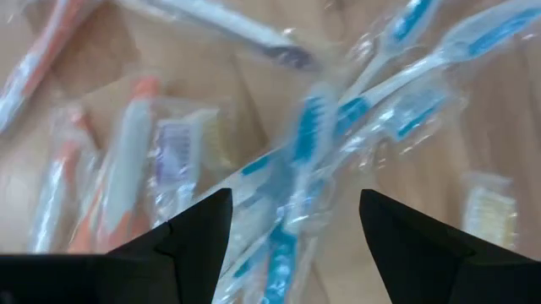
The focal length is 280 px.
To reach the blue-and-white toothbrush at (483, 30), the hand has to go right.
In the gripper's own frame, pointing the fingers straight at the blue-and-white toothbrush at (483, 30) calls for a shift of 0.067 meters to the right and 0.063 meters up.
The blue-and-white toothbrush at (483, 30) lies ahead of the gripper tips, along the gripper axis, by 0.013 meters.
